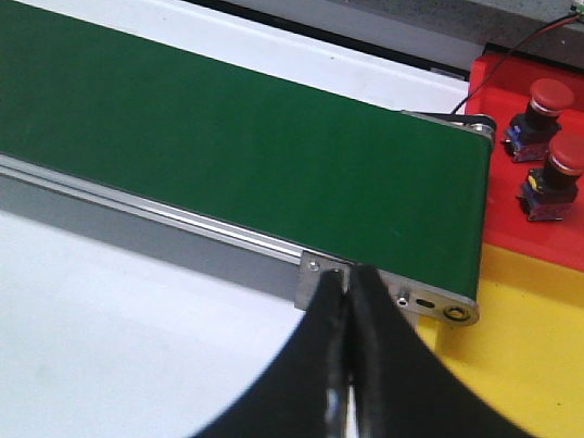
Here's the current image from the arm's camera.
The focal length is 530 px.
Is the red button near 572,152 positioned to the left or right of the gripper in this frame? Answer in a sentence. With respect to the fingers, the red button near 572,152 is located on the right.
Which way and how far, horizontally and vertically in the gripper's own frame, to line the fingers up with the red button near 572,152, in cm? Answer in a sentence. To line the gripper up with the red button near 572,152 in its own frame, it should move 17.1 centimetres right and 6.6 centimetres down.
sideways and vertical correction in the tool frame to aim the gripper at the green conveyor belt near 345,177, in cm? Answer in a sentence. To center the green conveyor belt near 345,177 on the tool axis, the gripper moves 0.4 centimetres left and 6.9 centimetres down.
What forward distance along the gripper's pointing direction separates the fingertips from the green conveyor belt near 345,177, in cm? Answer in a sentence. The approach depth from the fingertips to the green conveyor belt near 345,177 is about 25.0 centimetres.
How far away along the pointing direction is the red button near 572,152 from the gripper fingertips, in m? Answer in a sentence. The fingertips would draw even with the red button near 572,152 after a forward move of 0.294 metres.
